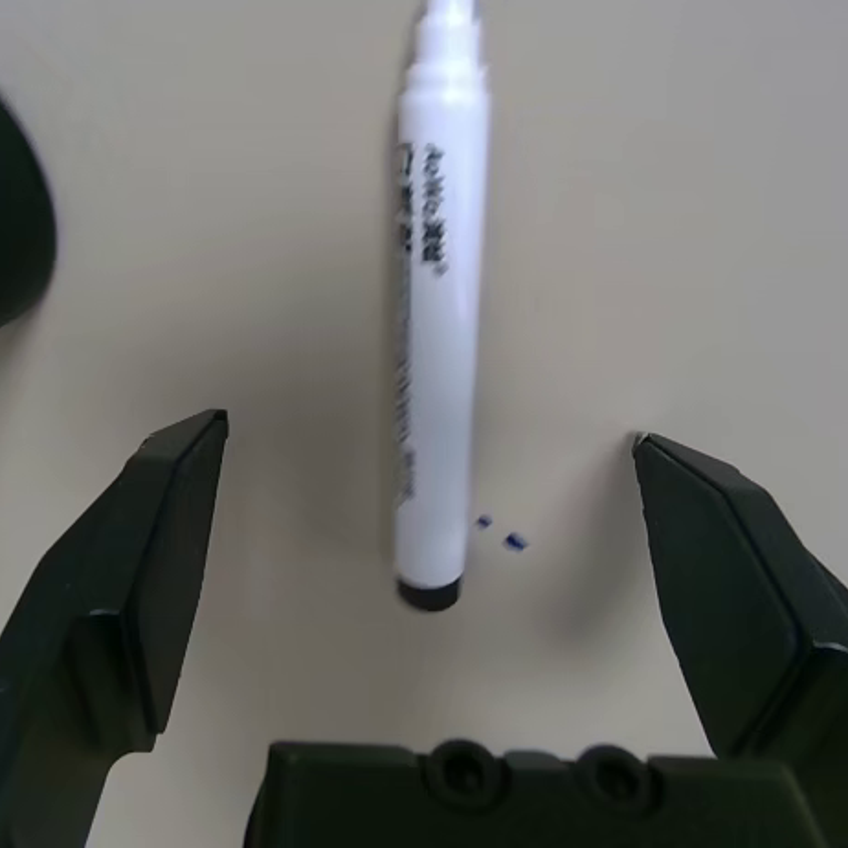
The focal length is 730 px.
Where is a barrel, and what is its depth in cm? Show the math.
Pixel: (437, 334)
Opposite edges: (396, 287), (480, 290)
Span in the image = √((480 - 396)² + (290 - 287)²) = 84 px
Physical span ≈ 1.4 cm
Distance = focal length · physical span / span in the image = 730 · 1.4 / 84 = 12.2 cm
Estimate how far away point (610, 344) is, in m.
0.124
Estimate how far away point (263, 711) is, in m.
0.203
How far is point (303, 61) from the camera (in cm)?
12.0
